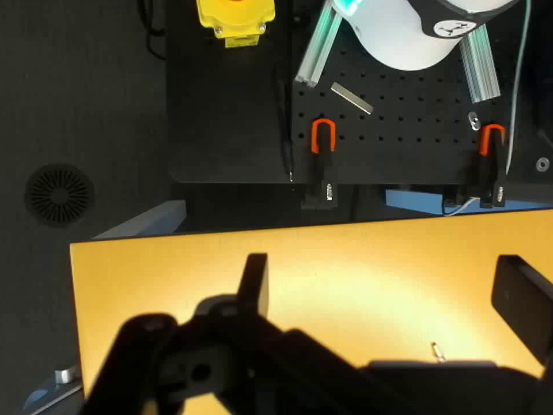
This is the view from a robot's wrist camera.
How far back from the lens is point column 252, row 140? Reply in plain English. I'd estimate 0.60 m.
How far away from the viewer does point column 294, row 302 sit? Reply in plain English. Roughly 0.63 m from the viewpoint.
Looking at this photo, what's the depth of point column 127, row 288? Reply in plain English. Maybe 0.60 m.
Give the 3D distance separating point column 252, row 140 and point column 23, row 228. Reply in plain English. About 1.35 m apart.
